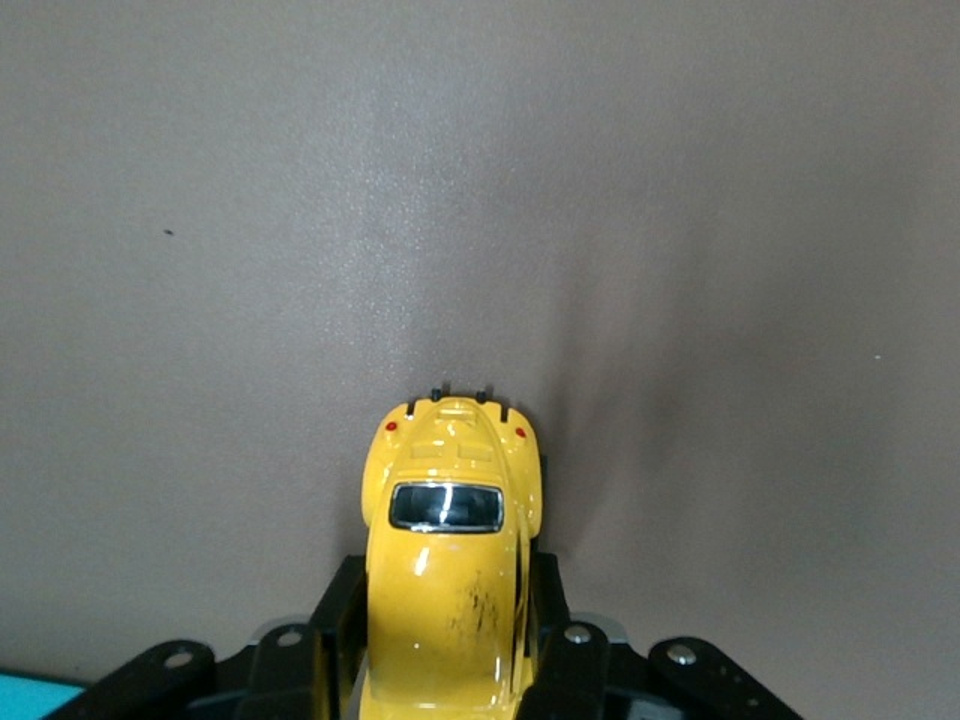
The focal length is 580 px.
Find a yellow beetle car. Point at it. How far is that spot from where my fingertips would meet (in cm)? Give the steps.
Where the fingertips would meet: pixel (448, 586), depth ≈ 16.4 cm
Yellow beetle car: pixel (452, 503), depth ≈ 13.5 cm
Forward = object depth − fingertip depth = 13.5 − 16.4 = -2.9 cm
Right of the fingertips ≈ 0.3 cm
Down from the fingertips ≈ -3.0 cm
Total distance = √(forward² + right² + down²) = √((-2.9)² + 0.3² + (-3.0)²) = 4.2 cm
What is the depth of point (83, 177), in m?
0.160
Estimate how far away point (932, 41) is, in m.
0.146
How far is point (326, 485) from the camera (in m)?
0.170
